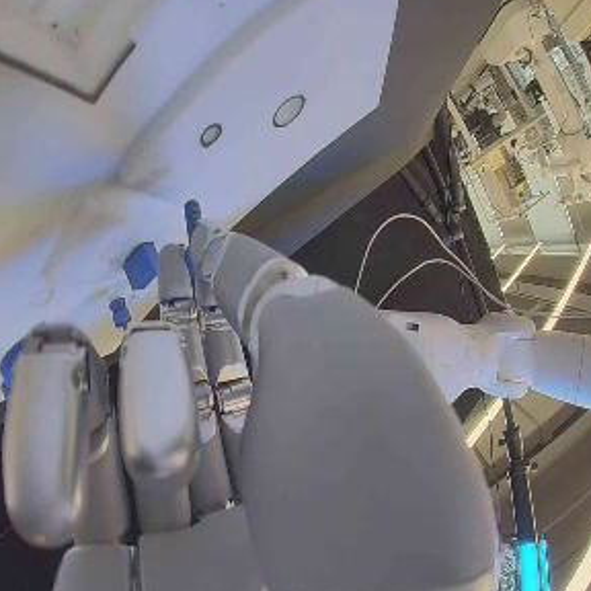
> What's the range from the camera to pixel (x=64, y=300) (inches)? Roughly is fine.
6 inches or so.
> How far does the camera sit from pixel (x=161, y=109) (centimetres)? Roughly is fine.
Around 10 centimetres.
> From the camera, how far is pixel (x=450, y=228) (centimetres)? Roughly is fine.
64 centimetres, roughly.
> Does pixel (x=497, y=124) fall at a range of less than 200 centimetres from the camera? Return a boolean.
false
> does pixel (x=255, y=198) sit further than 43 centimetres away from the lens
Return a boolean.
false
